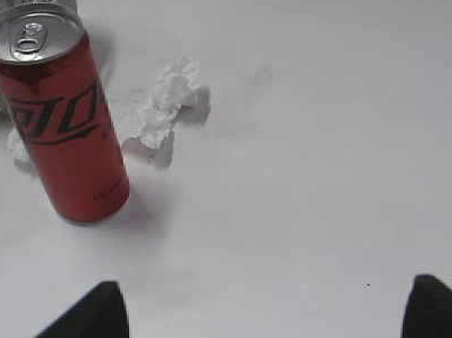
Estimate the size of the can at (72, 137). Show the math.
Actual size ≈ 14.1 cm
Edge pixels: (20, 5), (104, 216)
Apparent size = √((104 − 20)² + (216 − 5)²) = 227 px
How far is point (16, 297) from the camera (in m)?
0.348
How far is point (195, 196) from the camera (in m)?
0.404
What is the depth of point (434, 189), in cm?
41.4
